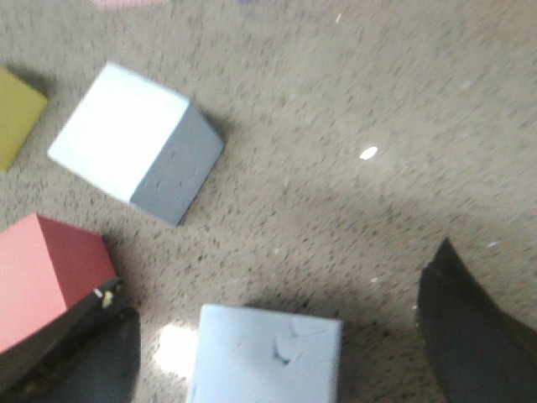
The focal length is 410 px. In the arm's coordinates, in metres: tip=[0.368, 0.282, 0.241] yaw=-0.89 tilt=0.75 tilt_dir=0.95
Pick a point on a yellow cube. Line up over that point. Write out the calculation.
Yellow cube: at (23, 104)
Going straight down, the gripper lands at: (305, 315)
Gap right in the image ≈ -0.197 m
Gap up in the image ≈ 0.151 m
Image right, in the arm's axes = (cos(yaw), sin(yaw)) = (cos(-0.89), sin(-0.89)) = (0.629, -0.777)
Image up, in the arm's axes = (-sin(yaw), cos(yaw)) = (0.777, 0.629)
Move = gap right * image right + gap up * image up = -0.197 * (0.629, -0.777) + 0.151 * (0.777, 0.629) = (-0.007, 0.248) m
New position = tip + move = (0.368, 0.282) + (-0.007, 0.248) = (0.361, 0.530) m
Length of the move = sqrt((-0.007)^2 + 0.248^2) = 0.248 m
Lined up before moving (within 0.02 m)? 0.248 >= 0.02, so no
